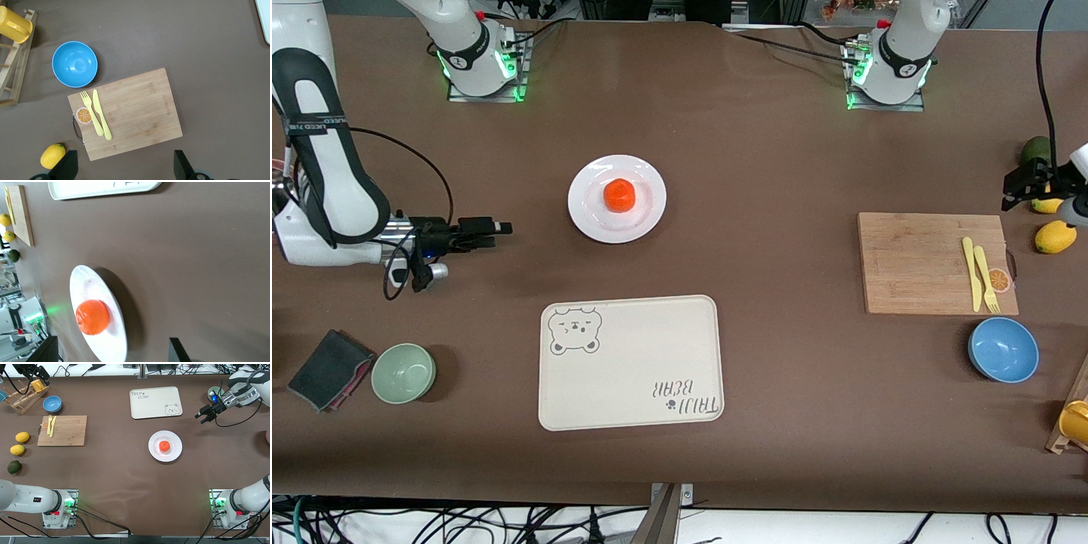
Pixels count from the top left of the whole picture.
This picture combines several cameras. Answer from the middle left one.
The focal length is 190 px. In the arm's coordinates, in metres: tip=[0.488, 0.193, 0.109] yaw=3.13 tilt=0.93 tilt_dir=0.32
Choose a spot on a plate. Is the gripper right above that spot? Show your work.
Plate: at (111, 347)
Going straight down, the gripper lands at: (191, 298)
Gap right in the image: about -0.159 m
Gap up in the image: about -0.182 m
Image right, in the arm's axes = (cos(yaw), sin(yaw)) = (cos(3.13), sin(3.13)) = (-1.000, 0.012)
Image up, in the arm's axes = (-sin(yaw), cos(yaw)) = (-0.012, -1.000)
Move = gap right * image right + gap up * image up = -0.159 * (-1.000, 0.012) + (-0.182) * (-0.012, -1.000) = (0.161, 0.180) m
Goal = tip + move = (0.488, 0.193) + (0.161, 0.180) = (0.649, 0.373) m
Length of the move = sqrt(0.161^2 + 0.180^2) = 0.241 m
Lined up (within 0.02 m)? 0.241 >= 0.02, so no
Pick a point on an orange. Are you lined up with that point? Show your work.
Orange: at (92, 317)
Going straight down, the gripper lands at: (191, 298)
Gap right in the image: about -0.183 m
Gap up in the image: about -0.105 m
Image right, in the arm's axes = (cos(yaw), sin(yaw)) = (cos(3.13), sin(3.13)) = (-1.000, 0.012)
Image up, in the arm's axes = (-sin(yaw), cos(yaw)) = (-0.012, -1.000)
Move = gap right * image right + gap up * image up = -0.183 * (-1.000, 0.012) + (-0.105) * (-0.012, -1.000) = (0.184, 0.103) m
Goal = tip + move = (0.488, 0.193) + (0.184, 0.103) = (0.672, 0.296) m
Length of the move = sqrt(0.184^2 + 0.103^2) = 0.211 m
Lined up (within 0.02 m)? 0.211 >= 0.02, so no
